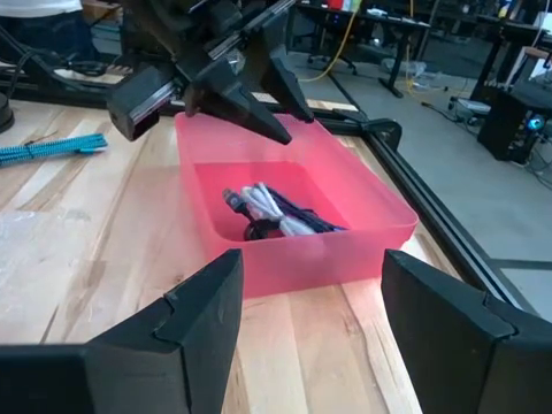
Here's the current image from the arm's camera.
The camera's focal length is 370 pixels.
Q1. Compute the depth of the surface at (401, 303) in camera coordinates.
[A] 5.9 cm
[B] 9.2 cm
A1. [B]

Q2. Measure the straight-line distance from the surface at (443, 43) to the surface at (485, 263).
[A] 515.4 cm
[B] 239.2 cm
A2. [A]

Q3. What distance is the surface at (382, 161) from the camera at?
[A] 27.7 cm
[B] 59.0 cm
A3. [B]

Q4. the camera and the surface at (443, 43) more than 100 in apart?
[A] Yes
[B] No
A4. [A]

